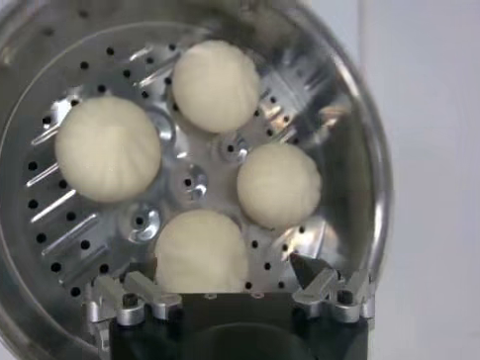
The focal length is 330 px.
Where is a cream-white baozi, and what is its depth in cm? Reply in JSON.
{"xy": [106, 141], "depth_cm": 20.0}
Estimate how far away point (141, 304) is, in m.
0.14
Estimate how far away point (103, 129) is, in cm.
20.0
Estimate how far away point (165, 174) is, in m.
0.26
